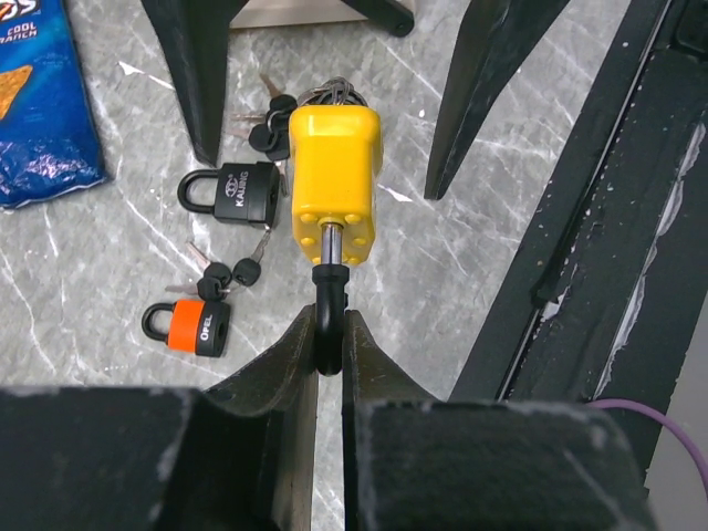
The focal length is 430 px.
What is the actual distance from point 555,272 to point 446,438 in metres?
0.385

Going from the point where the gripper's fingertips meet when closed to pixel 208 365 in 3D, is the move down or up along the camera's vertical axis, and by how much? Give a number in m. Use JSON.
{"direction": "down", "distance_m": 0.065}

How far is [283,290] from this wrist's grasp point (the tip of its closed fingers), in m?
0.235

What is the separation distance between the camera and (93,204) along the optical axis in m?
0.399

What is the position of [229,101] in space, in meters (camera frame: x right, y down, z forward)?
(-0.120, -0.163, 0.420)

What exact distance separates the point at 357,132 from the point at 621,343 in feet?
1.104

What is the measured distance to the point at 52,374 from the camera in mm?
366

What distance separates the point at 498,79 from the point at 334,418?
0.980 feet

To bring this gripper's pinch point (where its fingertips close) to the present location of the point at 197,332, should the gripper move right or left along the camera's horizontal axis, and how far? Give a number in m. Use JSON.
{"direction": "left", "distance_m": 0.119}

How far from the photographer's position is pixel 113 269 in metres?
0.385

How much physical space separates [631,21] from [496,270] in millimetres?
301

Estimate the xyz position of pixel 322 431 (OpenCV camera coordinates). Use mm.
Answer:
(-25, 133, 352)

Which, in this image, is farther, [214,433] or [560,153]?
[560,153]

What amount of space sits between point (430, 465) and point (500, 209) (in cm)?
38.6

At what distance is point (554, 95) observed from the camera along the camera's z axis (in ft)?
1.359

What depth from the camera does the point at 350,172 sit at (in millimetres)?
123

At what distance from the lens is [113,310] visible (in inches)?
14.84

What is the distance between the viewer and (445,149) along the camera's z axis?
5.39 inches

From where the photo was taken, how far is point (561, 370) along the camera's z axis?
357 mm

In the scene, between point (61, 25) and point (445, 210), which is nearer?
point (445, 210)

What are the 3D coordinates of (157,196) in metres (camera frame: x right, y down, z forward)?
(-0.181, -0.067, 0.399)

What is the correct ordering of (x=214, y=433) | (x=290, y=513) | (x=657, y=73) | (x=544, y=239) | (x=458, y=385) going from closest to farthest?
(x=214, y=433)
(x=290, y=513)
(x=458, y=385)
(x=544, y=239)
(x=657, y=73)

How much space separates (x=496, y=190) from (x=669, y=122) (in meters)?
0.181

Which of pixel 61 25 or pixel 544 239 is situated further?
pixel 61 25

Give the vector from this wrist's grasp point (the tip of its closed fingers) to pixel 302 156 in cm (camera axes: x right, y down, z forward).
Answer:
(-0.9, -5.0, -2.5)

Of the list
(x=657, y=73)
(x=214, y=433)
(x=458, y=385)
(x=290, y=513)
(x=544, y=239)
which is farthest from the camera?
(x=657, y=73)

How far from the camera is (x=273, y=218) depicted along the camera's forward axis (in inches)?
15.21
